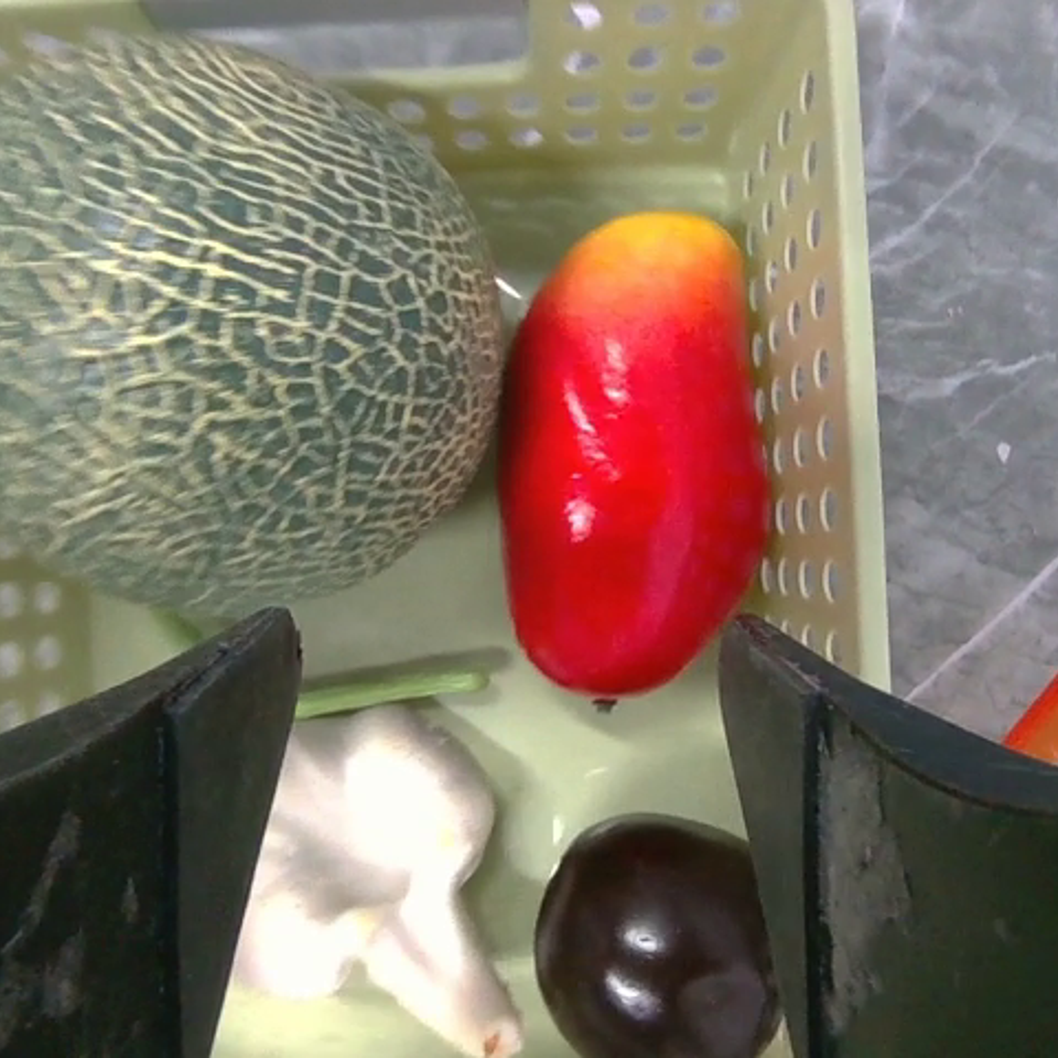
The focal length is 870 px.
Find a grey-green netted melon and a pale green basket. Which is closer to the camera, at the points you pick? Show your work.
Grey-green netted melon: pixel (199, 340), depth ~ 13.8 cm
Pale green basket: pixel (684, 104), depth ~ 21.8 cm
Comparison: 13.8 < 21.8
Closer: grey-green netted melon
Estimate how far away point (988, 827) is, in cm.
6.0
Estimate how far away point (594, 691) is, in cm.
20.7
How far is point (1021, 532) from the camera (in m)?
0.247
